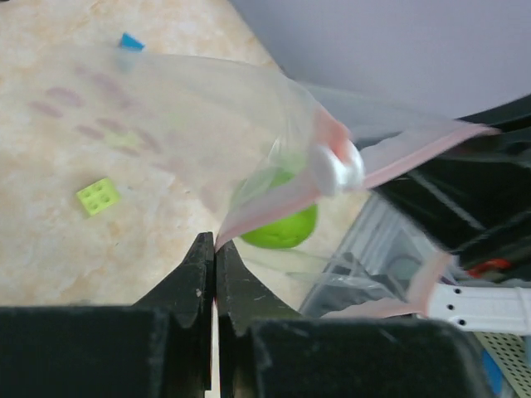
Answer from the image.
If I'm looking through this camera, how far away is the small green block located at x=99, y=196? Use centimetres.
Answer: About 42.1 centimetres.
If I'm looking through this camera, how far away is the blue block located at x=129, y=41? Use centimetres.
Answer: About 47.7 centimetres.
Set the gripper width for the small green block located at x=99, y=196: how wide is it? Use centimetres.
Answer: About 4.3 centimetres.
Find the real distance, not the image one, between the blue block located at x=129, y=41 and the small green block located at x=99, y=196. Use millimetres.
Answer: About 216 millimetres.
